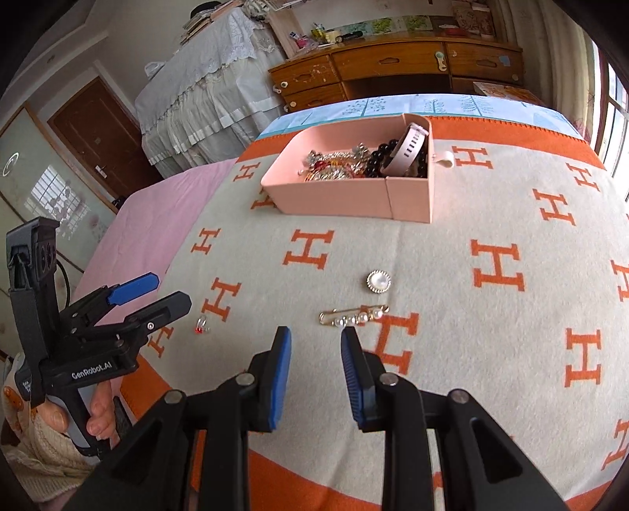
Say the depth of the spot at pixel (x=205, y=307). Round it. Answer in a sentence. The camera is separated from the spot at pixel (x=205, y=307) by 0.25 meters.
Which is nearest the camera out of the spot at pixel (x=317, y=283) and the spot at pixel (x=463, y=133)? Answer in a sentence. When the spot at pixel (x=317, y=283) and the spot at pixel (x=463, y=133) are compared by distance to the camera, the closer is the spot at pixel (x=317, y=283).
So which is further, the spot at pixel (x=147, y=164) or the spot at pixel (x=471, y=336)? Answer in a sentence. In this photo, of the spot at pixel (x=147, y=164) and the spot at pixel (x=471, y=336), the more distant one is the spot at pixel (x=147, y=164).
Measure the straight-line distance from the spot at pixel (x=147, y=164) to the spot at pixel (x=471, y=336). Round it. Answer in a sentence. The straight-line distance between the spot at pixel (x=147, y=164) and the spot at pixel (x=471, y=336) is 3.60 meters.
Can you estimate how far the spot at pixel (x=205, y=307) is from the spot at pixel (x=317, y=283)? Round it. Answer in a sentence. Measured in 3D, the distance from the spot at pixel (x=317, y=283) to the spot at pixel (x=205, y=307) is 0.14 meters.
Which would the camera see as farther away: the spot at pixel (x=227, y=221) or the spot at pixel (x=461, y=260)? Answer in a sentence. Of the spot at pixel (x=227, y=221) and the spot at pixel (x=461, y=260), the one farther from the camera is the spot at pixel (x=227, y=221).
